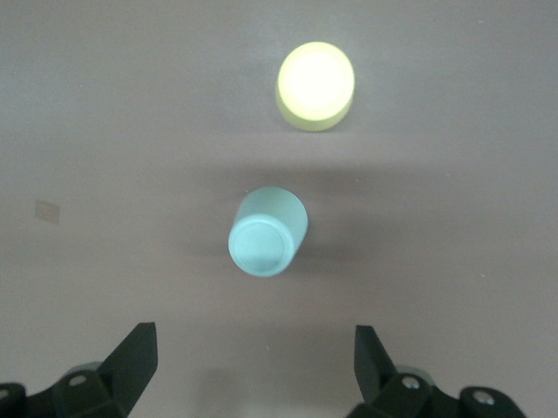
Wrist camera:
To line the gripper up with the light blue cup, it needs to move 0.3 centimetres to the right.
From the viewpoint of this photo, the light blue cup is 27.4 centimetres away.
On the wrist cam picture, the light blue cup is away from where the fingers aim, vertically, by 3.4 centimetres up.
